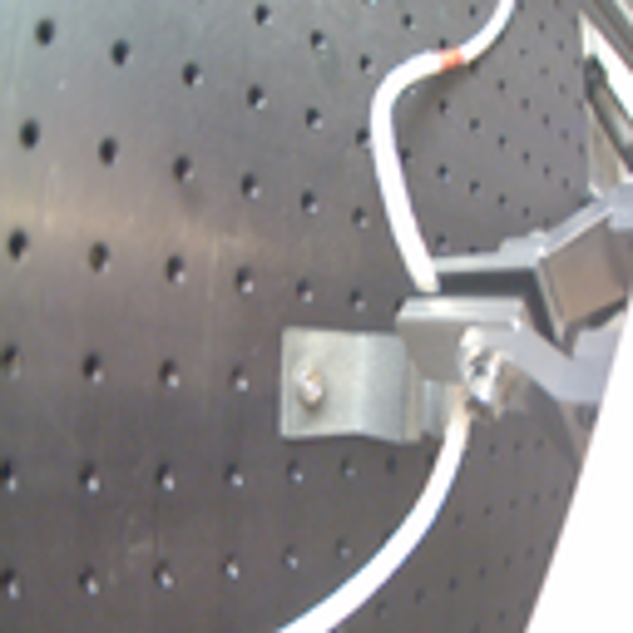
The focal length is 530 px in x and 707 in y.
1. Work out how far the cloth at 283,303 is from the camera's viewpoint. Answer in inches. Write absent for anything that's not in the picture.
absent
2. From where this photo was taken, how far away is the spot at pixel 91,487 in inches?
5.6 inches
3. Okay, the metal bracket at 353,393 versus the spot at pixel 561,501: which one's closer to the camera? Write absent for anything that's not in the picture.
The metal bracket at 353,393
